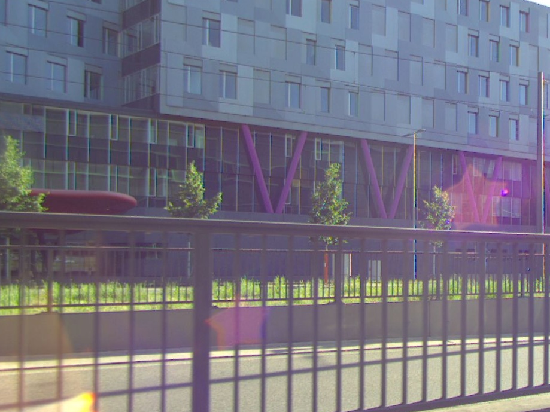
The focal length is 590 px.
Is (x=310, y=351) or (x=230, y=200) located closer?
(x=310, y=351)

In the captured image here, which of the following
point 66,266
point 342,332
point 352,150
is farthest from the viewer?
point 352,150

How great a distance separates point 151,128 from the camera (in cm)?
4838

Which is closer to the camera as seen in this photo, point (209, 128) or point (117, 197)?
point (117, 197)

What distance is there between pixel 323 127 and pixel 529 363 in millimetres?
43248

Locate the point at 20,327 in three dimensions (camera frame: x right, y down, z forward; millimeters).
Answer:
(-3715, 1770, 9567)

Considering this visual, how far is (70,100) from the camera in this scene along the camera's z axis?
1797 inches

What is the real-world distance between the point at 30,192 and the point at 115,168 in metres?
18.1

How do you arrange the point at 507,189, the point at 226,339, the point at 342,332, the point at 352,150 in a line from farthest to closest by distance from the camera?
the point at 507,189 → the point at 352,150 → the point at 342,332 → the point at 226,339

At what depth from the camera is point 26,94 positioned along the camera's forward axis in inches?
1789

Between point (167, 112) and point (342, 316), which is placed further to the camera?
point (167, 112)

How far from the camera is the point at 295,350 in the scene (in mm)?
9785

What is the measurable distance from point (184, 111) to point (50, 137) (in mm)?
9131

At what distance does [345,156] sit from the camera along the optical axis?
52.8m

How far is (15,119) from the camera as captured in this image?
44419mm

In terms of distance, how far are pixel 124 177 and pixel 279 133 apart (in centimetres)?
1302

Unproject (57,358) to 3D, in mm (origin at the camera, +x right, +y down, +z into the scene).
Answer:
(-3037, 2106, 9023)

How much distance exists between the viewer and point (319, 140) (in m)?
55.4

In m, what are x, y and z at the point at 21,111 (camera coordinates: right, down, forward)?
(-16.76, -6.03, 44.51)

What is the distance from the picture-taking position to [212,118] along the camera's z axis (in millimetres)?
48711

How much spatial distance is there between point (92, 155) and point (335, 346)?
38704mm

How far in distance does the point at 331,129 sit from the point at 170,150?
13.4 metres

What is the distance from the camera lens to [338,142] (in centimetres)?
5288
